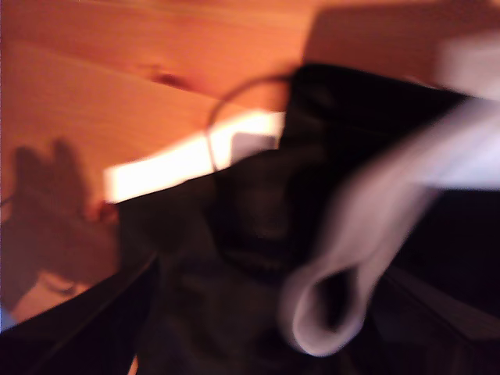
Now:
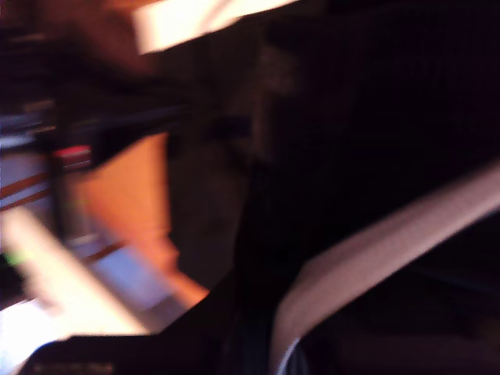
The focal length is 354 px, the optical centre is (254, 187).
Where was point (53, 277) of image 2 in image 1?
out of view
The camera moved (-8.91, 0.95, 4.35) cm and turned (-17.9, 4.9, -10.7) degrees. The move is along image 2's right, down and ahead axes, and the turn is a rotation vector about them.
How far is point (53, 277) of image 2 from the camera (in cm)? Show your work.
Same point in image 1: out of view, so can't triangulate
Depth ≈ 42.6 cm
